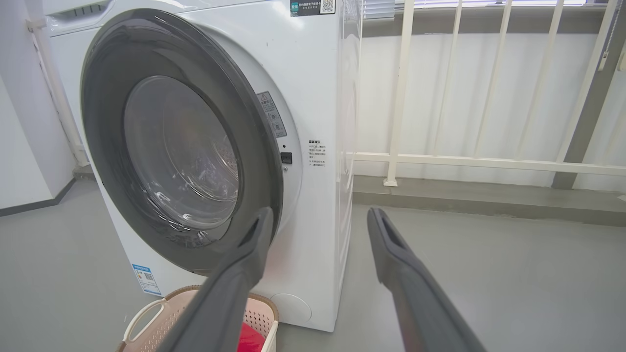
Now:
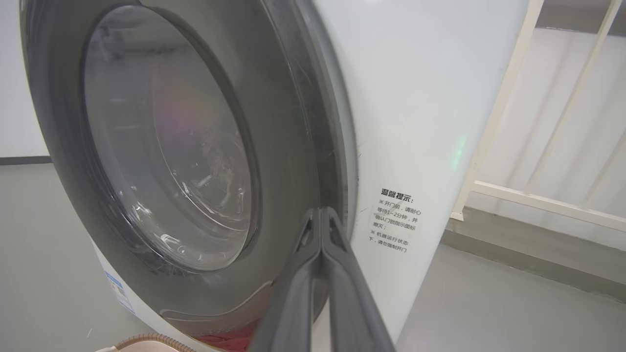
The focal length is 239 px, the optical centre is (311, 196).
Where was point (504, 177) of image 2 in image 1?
[422, 149]
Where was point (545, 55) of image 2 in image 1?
[426, 53]
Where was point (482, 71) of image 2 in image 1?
[316, 90]
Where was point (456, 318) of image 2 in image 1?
hidden
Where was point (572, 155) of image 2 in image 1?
[462, 122]
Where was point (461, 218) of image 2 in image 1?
[395, 184]
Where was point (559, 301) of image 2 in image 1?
[470, 226]
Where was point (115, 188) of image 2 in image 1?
[145, 183]
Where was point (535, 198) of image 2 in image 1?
[444, 158]
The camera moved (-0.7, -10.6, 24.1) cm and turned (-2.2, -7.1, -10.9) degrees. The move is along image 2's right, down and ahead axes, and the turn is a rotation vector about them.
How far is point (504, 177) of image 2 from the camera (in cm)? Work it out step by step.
Match in image 1: (422, 149)
Lens distortion: too large to triangulate
Depth by eye ≈ 99.1 cm
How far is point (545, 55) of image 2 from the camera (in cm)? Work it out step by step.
Match in image 1: (426, 53)
Lens distortion: too large to triangulate
Depth by eye ≈ 79.7 cm
